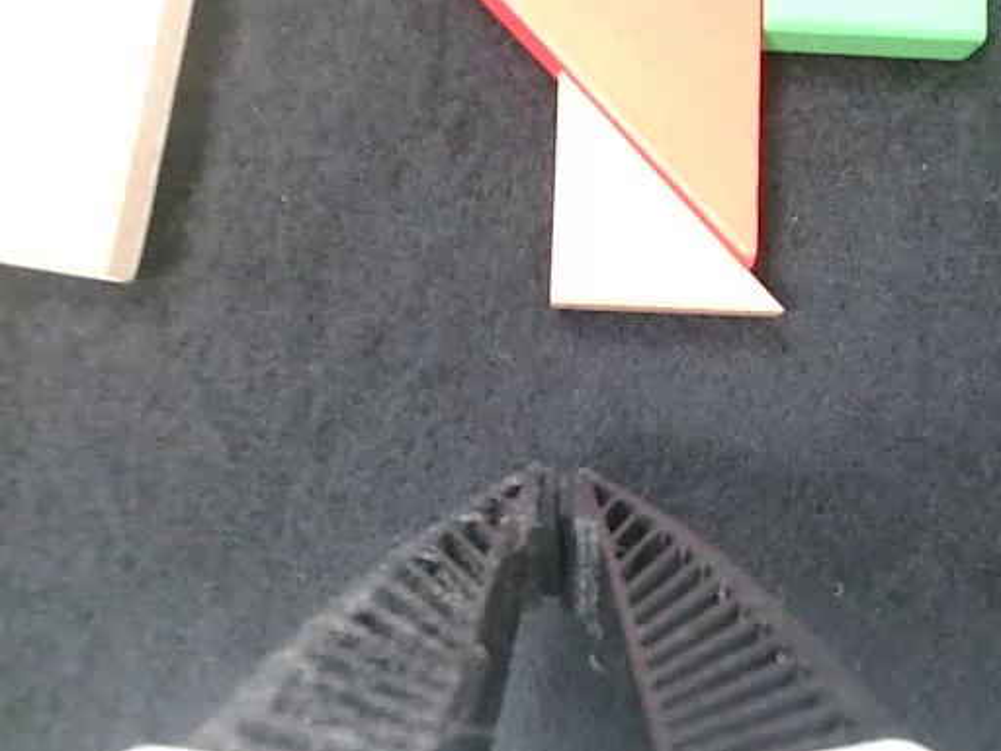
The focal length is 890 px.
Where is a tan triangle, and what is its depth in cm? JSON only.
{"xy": [632, 251], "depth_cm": 13.2}
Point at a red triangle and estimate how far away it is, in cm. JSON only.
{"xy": [640, 8], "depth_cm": 13.4}
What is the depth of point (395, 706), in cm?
8.1
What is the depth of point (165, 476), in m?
0.133
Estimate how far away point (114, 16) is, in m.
0.136
